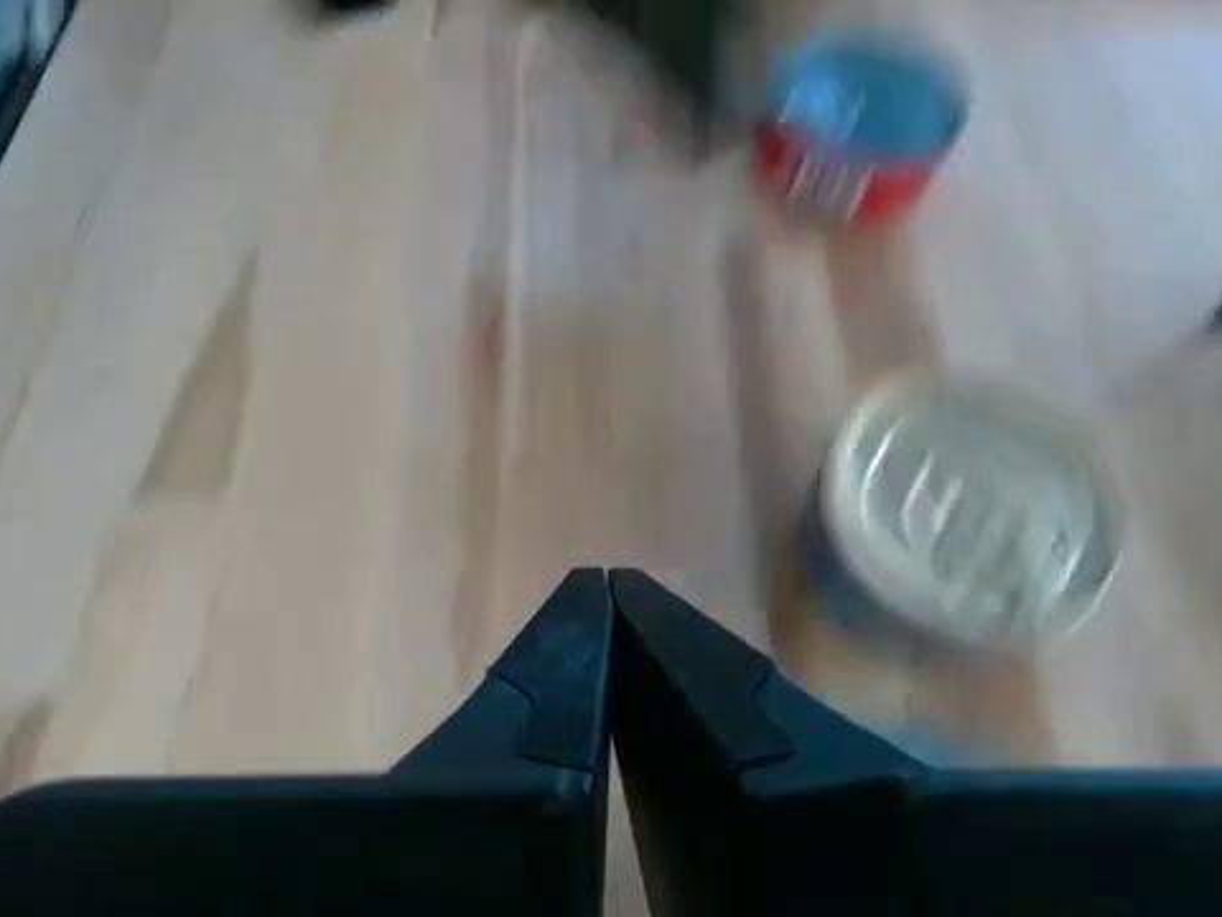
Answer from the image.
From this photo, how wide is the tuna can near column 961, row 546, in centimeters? 8.6 centimeters
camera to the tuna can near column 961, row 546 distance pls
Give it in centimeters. 23.5 centimeters
